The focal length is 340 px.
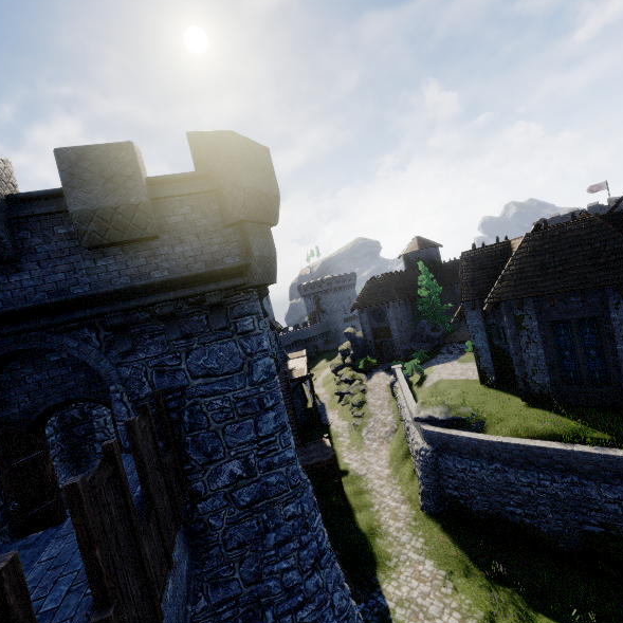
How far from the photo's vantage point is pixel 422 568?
51.0ft

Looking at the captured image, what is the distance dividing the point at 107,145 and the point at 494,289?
18.8 m

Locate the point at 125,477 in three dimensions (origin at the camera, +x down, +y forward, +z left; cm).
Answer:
(191, 384, 214)

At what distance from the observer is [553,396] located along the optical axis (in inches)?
705

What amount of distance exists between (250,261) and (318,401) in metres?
37.3

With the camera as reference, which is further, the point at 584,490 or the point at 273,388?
the point at 584,490

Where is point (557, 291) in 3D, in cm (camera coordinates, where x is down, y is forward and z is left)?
(-96, 1653, -1190)

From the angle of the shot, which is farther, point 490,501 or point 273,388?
point 490,501

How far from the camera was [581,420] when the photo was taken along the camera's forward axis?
1575 cm

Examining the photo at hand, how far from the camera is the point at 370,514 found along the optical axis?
64.5 ft

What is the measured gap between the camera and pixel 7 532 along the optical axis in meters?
7.15

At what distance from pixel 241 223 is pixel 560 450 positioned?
15620mm

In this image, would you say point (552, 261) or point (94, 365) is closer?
point (94, 365)

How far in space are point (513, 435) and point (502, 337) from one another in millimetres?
7195

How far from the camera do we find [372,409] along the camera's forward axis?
106 feet

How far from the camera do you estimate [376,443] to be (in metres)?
27.5

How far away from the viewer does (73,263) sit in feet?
21.6

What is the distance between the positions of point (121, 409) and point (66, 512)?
3.58m

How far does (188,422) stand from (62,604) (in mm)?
4409

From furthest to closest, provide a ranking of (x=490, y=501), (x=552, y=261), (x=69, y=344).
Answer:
(x=552, y=261)
(x=490, y=501)
(x=69, y=344)

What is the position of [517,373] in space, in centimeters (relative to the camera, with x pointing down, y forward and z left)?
(348, 1887, -1141)

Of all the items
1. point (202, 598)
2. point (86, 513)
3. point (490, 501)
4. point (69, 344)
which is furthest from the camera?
point (490, 501)

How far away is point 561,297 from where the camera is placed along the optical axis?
16.9 meters
